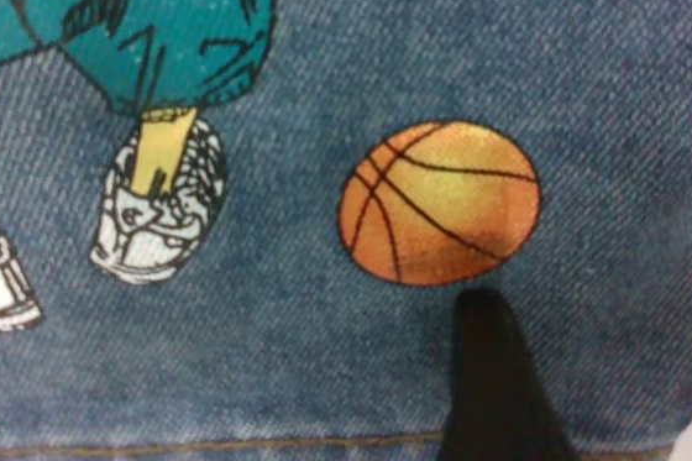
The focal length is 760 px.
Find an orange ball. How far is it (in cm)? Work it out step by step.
Position in the image: (439, 207)
Endpoints: (341, 203), (539, 203)
Size in the image = 539 - 341 = 198 px
True size ≈ 3.0 cm
Distance = focal length * true size / size in the image = 760 * 3.0 / 198 = 11.5 cm
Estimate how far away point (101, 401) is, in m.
0.13
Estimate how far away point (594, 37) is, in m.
0.10
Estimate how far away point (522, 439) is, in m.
0.09
